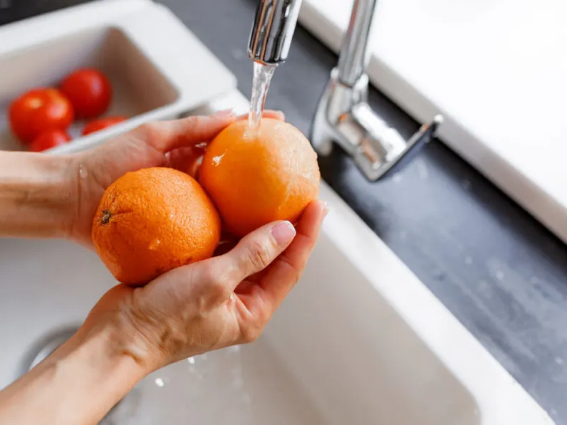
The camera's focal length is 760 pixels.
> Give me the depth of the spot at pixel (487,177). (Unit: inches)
about 25.1 inches
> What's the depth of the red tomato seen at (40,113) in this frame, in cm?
about 67.8 centimetres
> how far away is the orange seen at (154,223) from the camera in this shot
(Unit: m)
about 0.468 metres
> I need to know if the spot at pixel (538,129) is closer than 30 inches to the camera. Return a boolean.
true
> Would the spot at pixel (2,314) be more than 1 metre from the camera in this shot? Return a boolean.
false
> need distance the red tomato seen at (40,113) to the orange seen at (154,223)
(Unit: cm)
about 25.8 centimetres
